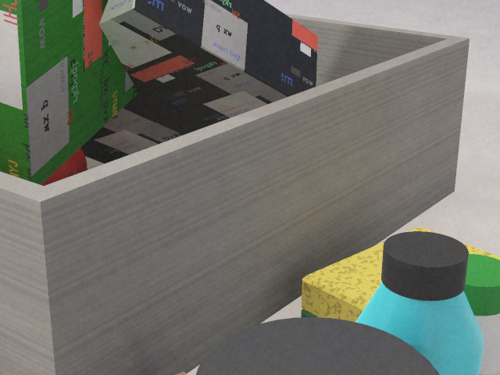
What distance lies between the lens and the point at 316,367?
269 mm

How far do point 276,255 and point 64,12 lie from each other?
0.173 meters

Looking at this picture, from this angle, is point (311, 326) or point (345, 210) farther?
point (345, 210)

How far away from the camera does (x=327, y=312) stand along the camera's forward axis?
0.465 meters

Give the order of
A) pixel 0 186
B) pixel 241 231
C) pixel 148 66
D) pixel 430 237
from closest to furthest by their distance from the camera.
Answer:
pixel 430 237 < pixel 0 186 < pixel 241 231 < pixel 148 66

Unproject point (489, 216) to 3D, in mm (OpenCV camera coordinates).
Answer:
(174, 21, 625)

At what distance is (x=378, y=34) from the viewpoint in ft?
2.160

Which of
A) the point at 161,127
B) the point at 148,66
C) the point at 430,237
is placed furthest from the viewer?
the point at 161,127

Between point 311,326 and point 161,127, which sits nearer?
point 311,326

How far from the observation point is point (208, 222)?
419 mm

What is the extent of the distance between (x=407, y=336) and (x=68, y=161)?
0.352 meters

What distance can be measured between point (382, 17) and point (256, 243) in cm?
99.2

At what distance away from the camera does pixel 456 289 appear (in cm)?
30.0

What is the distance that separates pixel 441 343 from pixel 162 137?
371 mm

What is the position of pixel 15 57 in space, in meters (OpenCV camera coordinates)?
(-0.115, -0.064, 0.422)

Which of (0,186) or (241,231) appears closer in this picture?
(0,186)

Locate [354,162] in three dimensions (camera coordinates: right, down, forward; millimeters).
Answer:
(64, -16, 527)

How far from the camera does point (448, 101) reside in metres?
0.621

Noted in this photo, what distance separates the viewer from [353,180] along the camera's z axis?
0.531 meters

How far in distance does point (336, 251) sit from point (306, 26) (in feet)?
0.770

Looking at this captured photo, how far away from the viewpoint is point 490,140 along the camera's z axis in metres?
0.791

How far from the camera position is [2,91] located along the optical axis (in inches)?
17.25
